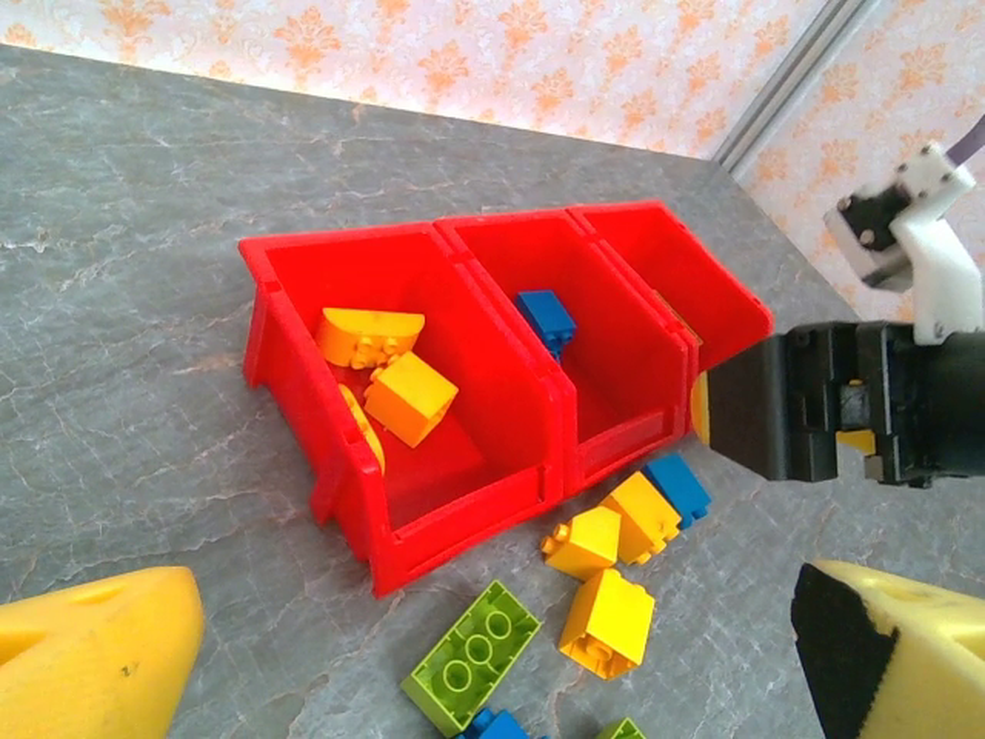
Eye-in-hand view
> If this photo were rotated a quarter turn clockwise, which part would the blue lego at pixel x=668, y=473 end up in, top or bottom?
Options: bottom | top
bottom
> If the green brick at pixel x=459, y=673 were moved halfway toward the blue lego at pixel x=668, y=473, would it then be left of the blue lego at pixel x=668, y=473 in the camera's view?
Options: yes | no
yes
